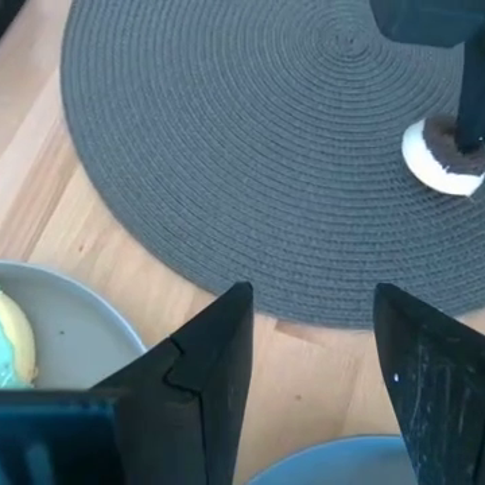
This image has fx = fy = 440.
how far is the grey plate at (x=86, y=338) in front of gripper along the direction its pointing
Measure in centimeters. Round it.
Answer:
9 cm ahead.
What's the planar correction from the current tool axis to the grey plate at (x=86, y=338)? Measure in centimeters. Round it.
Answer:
Shift 10 cm to the left and 7 cm down.
